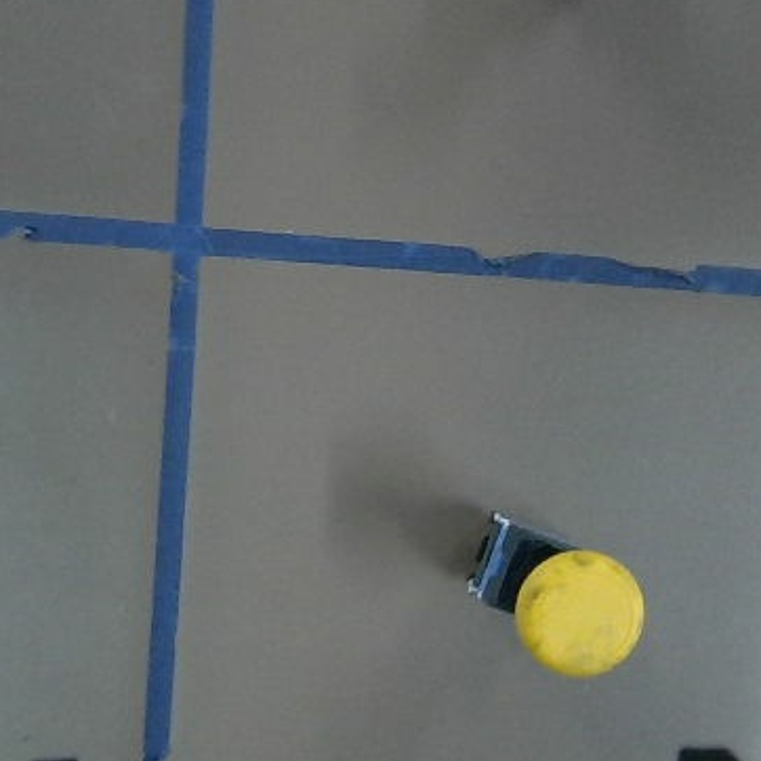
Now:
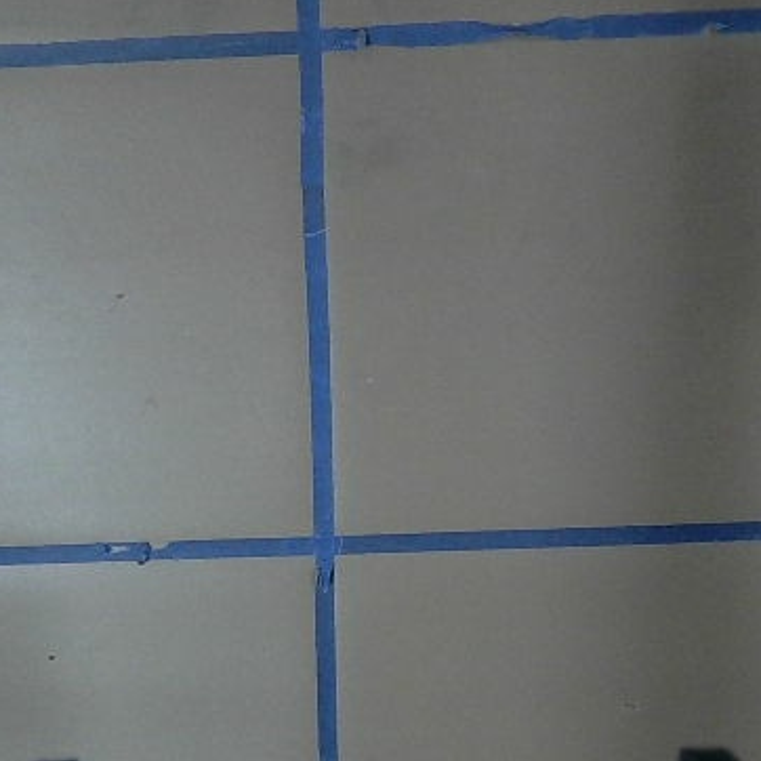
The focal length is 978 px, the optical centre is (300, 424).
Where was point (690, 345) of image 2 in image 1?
out of view
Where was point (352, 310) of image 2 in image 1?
out of view
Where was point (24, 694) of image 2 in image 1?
out of view
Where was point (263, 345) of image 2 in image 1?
out of view
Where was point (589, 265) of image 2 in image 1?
out of view
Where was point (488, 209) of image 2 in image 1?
out of view
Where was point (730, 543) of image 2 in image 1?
out of view
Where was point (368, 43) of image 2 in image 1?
out of view
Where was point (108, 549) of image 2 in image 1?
out of view
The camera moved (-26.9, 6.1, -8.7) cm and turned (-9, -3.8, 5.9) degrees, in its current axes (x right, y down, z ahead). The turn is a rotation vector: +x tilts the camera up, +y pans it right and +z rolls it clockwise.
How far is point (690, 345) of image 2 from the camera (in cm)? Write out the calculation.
In image 1: out of view, so can't triangulate
Estimated depth ≈ 46.6 cm
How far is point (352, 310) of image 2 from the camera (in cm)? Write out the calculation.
In image 1: out of view, so can't triangulate
Estimated depth ≈ 46.4 cm
